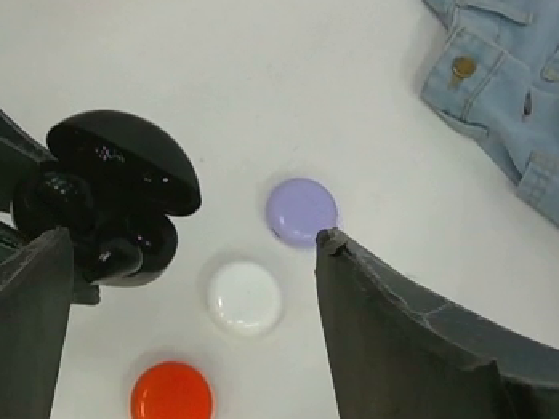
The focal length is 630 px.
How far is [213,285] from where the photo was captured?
40.0 cm

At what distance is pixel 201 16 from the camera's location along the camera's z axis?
0.49 m

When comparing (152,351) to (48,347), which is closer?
(48,347)

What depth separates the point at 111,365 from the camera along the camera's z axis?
0.38 metres

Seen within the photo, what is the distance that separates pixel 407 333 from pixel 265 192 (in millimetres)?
359

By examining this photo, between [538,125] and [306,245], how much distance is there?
20.9 centimetres

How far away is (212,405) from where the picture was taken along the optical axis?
1.224 ft

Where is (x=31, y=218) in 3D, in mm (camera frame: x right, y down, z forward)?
(-68, 3, 165)

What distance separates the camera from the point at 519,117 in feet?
1.60

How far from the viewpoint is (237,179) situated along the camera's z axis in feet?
1.46

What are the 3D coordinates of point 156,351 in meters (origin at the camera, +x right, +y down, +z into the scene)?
(-0.078, 0.088, 0.390)

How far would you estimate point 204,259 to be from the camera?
0.42 meters

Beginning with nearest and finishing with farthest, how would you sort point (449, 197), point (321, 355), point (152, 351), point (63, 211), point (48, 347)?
point (48, 347), point (63, 211), point (152, 351), point (321, 355), point (449, 197)

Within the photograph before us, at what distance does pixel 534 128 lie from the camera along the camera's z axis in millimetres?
493

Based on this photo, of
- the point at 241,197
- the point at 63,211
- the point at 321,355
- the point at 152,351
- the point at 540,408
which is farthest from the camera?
the point at 241,197

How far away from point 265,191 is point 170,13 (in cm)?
16.7

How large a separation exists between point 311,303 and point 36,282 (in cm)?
32.6

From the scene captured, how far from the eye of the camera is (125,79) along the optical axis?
1.494ft

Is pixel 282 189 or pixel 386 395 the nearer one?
pixel 386 395

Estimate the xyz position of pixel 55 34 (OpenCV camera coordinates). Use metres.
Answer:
(-0.172, -0.134, 0.455)

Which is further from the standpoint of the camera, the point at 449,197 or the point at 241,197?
the point at 449,197

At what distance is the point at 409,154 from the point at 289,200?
0.371 ft
